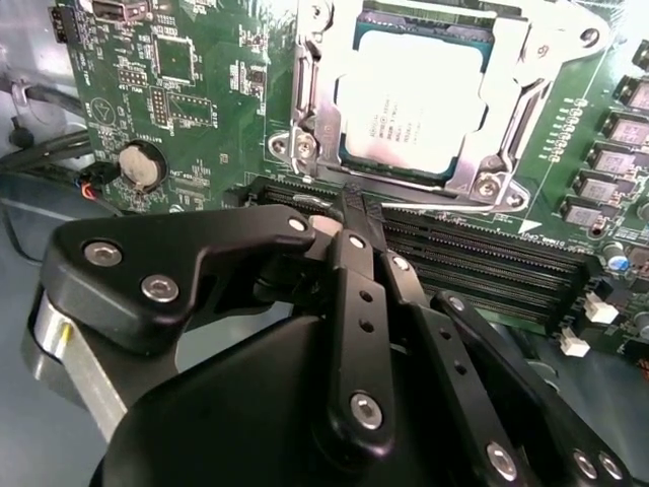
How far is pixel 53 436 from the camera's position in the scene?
12.8cm

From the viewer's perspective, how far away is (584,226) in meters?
0.148

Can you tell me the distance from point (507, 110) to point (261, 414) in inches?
4.68

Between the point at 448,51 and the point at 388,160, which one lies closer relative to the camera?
the point at 448,51

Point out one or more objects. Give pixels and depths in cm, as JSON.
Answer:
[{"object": "cpu", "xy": [411, 107], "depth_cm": 13.5}]

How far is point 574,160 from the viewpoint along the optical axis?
13.7cm

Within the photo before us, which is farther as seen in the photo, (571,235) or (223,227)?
(571,235)

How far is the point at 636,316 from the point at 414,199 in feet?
0.340

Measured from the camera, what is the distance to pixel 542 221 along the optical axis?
152 millimetres

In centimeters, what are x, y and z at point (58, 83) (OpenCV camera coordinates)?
(-13.1, -7.8, 19.7)

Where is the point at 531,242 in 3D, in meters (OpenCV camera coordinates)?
(0.082, 0.001, 0.158)

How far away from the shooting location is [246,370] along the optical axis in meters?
0.069

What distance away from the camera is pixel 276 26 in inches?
5.47

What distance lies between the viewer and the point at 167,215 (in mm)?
90

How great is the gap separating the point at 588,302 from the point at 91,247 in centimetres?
16.4

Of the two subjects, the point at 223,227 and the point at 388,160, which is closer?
the point at 223,227

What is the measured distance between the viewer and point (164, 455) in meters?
0.051

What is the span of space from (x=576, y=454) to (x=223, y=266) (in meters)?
0.082
